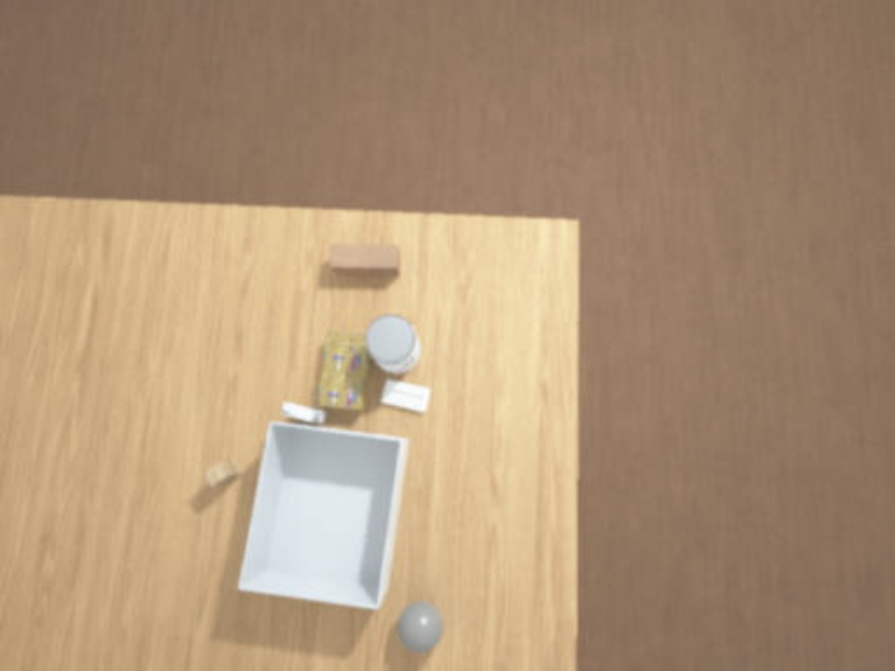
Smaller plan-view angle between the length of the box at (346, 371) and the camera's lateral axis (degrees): 85 degrees
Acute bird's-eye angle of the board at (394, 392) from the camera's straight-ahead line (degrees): 73 degrees
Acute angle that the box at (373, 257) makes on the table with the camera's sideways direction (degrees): 1 degree
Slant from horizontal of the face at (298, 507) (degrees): 0 degrees
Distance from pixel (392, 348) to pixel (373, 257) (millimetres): 174 millimeters
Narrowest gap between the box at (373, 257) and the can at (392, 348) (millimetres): 88 millimeters
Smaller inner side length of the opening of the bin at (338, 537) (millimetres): 184 millimeters
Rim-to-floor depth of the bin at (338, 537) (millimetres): 102 millimeters
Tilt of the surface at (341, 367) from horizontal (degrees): 0 degrees
